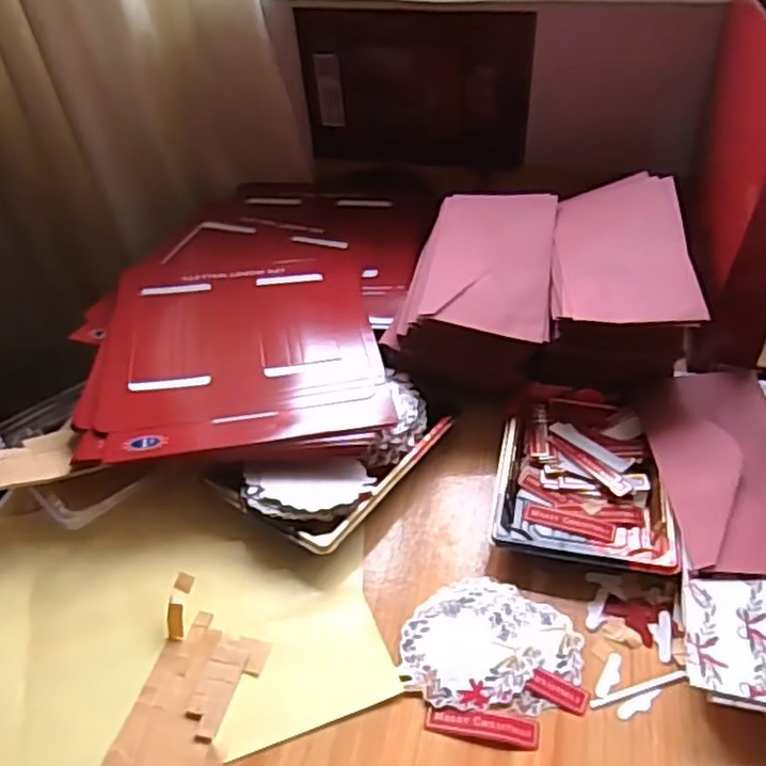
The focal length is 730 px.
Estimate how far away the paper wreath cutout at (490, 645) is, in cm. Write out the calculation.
Edge pixels: (399, 645), (583, 645)
Actual span: about 10.5 cm
Span in pixels = 583 - 399 = 184 px
Distance from the camera = focal length * actual span / span in pixels = 730 * 10.5 / 184 = 41.7 cm
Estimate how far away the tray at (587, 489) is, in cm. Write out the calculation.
Edge pixels: (492, 523), (675, 523)
Actual span: about 12.5 cm
Span in pixels = 675 - 492 = 183 px
Distance from the camera = focal length * actual span / span in pixels = 730 * 12.5 / 183 = 49.9 cm
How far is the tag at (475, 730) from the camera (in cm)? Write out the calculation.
Edge pixels: (426, 714), (538, 737)
Actual span: about 5.9 cm
Span in pixels = sqrt((538 - 426)^2 + (737 - 714)^2) = 114 px
Distance from the camera = focal length * actual span / span in pixels = 730 * 5.9 / 114 = 37.8 cm
